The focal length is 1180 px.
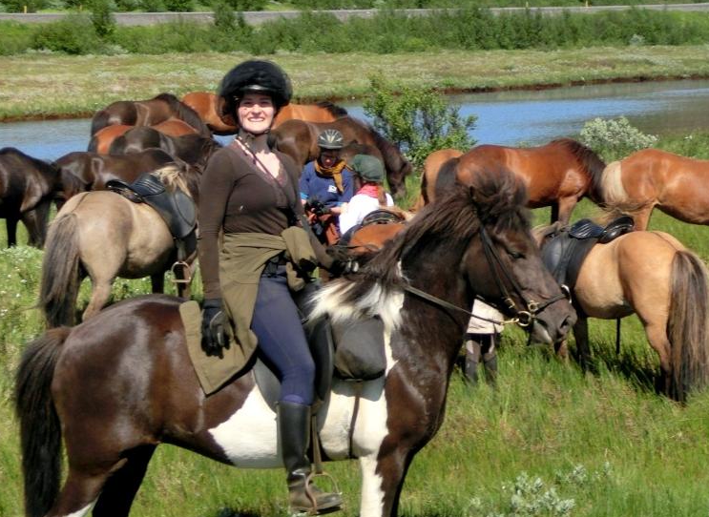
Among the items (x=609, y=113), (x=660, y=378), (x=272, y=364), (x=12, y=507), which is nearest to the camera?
(x=272, y=364)

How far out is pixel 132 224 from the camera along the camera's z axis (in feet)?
40.0

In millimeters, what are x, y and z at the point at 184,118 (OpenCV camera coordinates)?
(-3258, -2698, 23093)

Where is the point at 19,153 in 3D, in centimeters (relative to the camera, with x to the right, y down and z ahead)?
(-460, -146, 1672)

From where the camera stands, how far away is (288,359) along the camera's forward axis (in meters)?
5.59

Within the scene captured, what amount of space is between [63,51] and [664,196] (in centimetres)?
4571

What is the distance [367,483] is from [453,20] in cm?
6190

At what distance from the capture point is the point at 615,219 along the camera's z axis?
33.8ft

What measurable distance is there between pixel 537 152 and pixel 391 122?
7.11 metres

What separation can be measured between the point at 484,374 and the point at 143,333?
16.4 ft

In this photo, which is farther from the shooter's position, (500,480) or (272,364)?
(500,480)

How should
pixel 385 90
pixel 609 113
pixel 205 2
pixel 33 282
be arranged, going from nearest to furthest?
1. pixel 33 282
2. pixel 385 90
3. pixel 609 113
4. pixel 205 2

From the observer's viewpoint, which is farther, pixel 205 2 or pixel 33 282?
pixel 205 2

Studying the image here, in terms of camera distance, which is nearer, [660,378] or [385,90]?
[660,378]

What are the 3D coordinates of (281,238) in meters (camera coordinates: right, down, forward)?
(-0.34, -0.09, 5.70)

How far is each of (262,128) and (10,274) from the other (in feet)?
30.3

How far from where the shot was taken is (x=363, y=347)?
5.67 meters

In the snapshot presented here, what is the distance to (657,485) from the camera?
7.30 meters

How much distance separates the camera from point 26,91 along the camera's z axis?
139 feet

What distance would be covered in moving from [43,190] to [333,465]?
9.60m

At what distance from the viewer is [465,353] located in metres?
10.3

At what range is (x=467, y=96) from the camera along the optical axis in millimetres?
46885

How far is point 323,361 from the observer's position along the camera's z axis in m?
5.73
